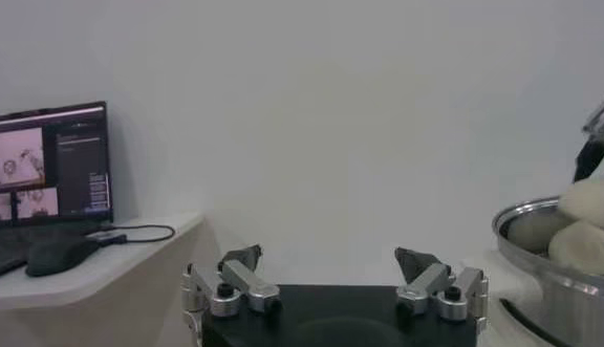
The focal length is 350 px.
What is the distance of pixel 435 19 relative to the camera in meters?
0.63

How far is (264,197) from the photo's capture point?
0.73 metres

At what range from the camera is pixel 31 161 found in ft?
2.49

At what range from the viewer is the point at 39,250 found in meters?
0.49

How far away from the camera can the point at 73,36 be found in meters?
0.76

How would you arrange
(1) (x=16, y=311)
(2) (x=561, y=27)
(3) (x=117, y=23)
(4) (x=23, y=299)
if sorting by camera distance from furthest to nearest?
1. (1) (x=16, y=311)
2. (3) (x=117, y=23)
3. (2) (x=561, y=27)
4. (4) (x=23, y=299)

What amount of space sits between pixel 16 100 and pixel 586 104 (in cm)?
118.9

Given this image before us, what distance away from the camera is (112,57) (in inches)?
29.45

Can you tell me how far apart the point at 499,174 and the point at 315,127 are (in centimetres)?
36.9

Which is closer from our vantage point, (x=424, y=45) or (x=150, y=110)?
(x=424, y=45)

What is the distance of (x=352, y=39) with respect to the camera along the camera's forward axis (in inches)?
25.88

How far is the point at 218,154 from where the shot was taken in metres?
0.73

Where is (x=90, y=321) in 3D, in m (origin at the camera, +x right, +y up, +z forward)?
(-0.510, -0.357, 0.853)

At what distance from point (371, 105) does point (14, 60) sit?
31.57 inches

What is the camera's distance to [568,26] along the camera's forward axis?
58.9cm

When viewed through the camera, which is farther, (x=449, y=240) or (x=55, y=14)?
(x=55, y=14)

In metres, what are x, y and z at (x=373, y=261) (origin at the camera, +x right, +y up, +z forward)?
(0.148, -0.181, 0.707)

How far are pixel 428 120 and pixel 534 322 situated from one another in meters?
0.43

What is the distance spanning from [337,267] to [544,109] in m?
0.50

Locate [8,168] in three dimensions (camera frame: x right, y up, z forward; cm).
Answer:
(-63.5, 1.2, 76.8)

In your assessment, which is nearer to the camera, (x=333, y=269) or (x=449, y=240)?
(x=449, y=240)

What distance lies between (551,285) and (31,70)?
1.01 m

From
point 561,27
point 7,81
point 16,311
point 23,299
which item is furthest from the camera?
point 16,311
